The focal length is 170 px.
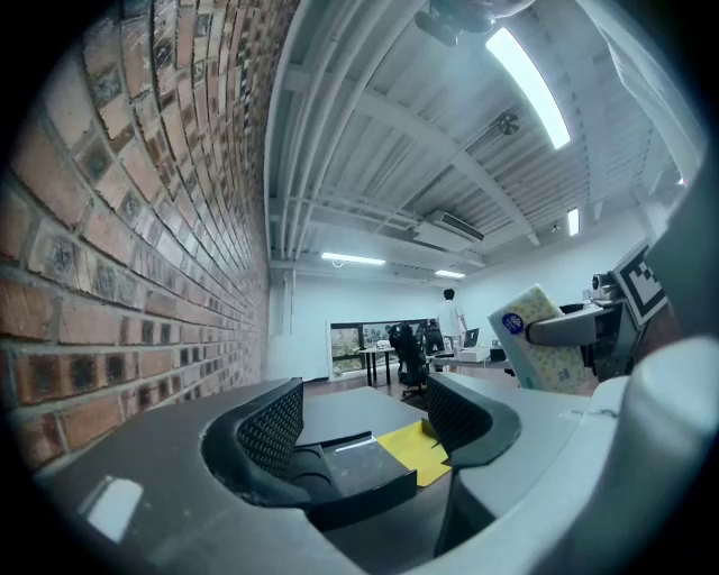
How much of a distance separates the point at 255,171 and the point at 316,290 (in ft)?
9.899

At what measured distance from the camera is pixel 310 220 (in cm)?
219.8

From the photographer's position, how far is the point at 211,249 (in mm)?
494

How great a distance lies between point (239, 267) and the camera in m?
0.920

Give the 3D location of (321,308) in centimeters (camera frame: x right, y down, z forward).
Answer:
(-90.1, 42.9, 372.8)

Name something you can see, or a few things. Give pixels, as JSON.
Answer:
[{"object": "pack", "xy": [552, 366]}, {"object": "box", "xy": [357, 461]}]

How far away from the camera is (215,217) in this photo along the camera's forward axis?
1.562ft

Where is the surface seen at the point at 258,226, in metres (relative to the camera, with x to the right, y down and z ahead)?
(-0.982, -0.603, 1.416)

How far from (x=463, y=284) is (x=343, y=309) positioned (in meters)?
3.569

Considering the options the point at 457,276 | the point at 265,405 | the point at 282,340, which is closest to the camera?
the point at 265,405

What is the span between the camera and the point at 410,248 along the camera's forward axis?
345.7 centimetres

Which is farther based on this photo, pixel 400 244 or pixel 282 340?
pixel 400 244

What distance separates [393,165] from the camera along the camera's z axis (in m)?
1.684

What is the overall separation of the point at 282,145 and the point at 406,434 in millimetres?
2384

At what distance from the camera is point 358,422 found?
0.559 meters

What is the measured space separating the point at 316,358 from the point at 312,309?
3.549 ft

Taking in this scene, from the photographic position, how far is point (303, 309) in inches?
140.04

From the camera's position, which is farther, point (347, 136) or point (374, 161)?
point (374, 161)
